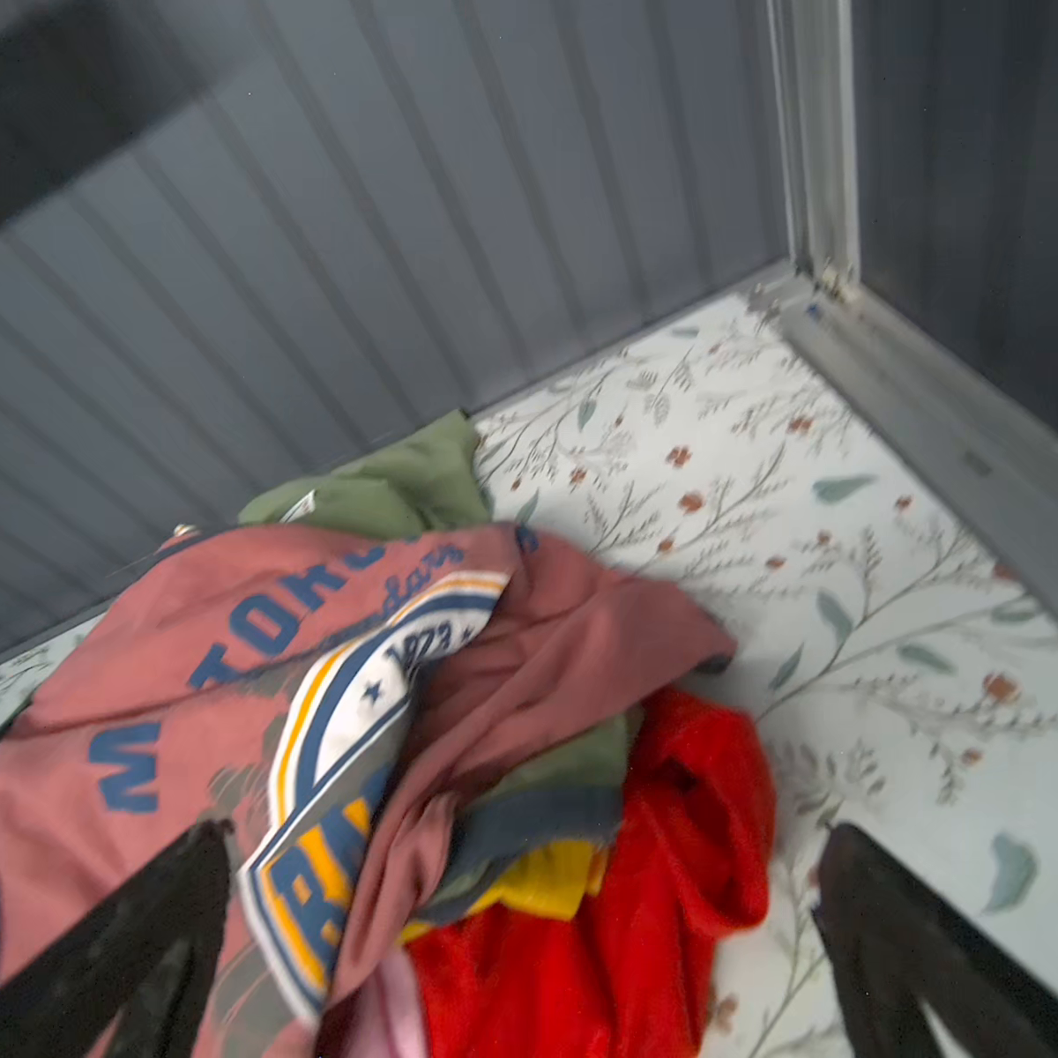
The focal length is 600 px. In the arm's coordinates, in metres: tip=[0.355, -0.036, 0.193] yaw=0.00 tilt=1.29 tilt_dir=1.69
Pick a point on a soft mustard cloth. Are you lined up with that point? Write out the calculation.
Soft mustard cloth: at (548, 880)
Spot straight below the gripper: (715, 1021)
Error right in the image ≈ -0.044 m
Error up in the image ≈ 0.035 m
Image right, in the arm's axes = (cos(yaw), sin(yaw)) = (cos(0.00), sin(0.00)) = (1.000, 0.000)
Image up, in the arm's axes = (-sin(yaw), cos(yaw)) = (0.000, 1.000)
Move = error right × image right + error up × image up = -0.044 × (1.000, 0.000) + 0.035 × (0.000, 1.000) = (-0.044, 0.035) m
Target = tip + move = (0.355, -0.036) + (-0.044, 0.035) = (0.311, -0.001) m
Distance to move = √((-0.044)² + 0.035²) = 0.056 m
Lined up (within 0.02 m)? 0.056 ≥ 0.02, so no
